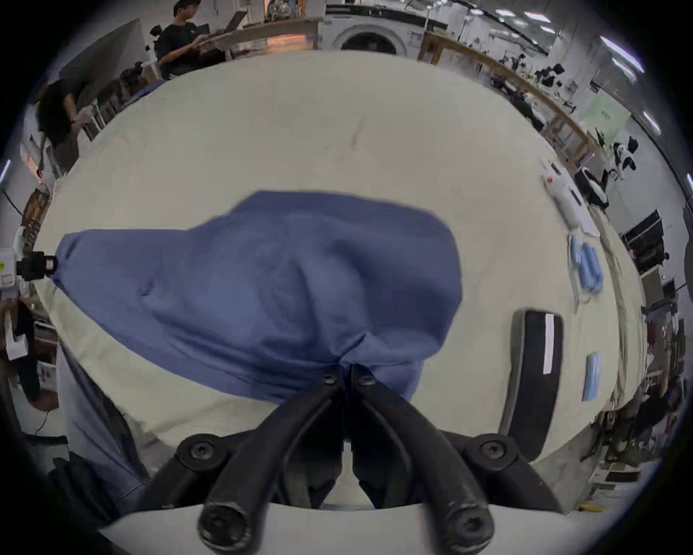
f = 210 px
> From where the camera stands, is the surface at x=460, y=119 or the surface at x=490, y=243 closer?
a) the surface at x=460, y=119
b) the surface at x=490, y=243
b)
> From where the camera stands, is the surface at x=502, y=253 or the surface at x=340, y=110 closer?
a) the surface at x=502, y=253
b) the surface at x=340, y=110
a)
> From where the camera stands, is the surface at x=318, y=110 or the surface at x=197, y=213 closer?
a) the surface at x=197, y=213
b) the surface at x=318, y=110
a)
> Estimate depth: the surface at x=441, y=177.
a) 5.5 cm
b) 20.8 cm
c) 10.7 cm
b)
> how far away is the surface at x=460, y=119 from the surface at x=502, y=253
a) 19.4 cm
b) 30.2 cm
b)
> How far is the surface at x=318, y=110 to the surface at x=441, y=177?
a) 58.4 cm
b) 12.7 cm
c) 35.1 cm
d) 21.1 cm
d)
